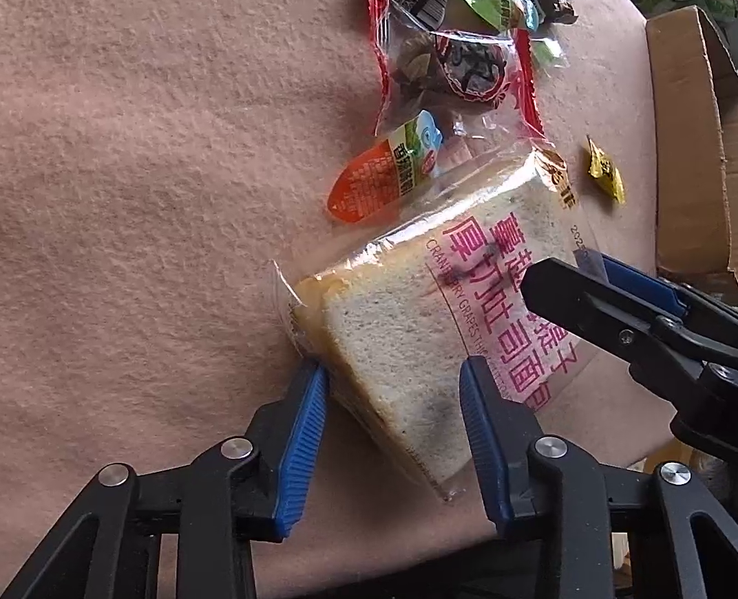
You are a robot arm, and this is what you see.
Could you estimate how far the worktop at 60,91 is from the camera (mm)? Roughly 92 mm from the viewpoint.
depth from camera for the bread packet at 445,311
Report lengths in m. I'd estimate 0.12 m.
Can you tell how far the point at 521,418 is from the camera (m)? Estimated at 0.09 m.
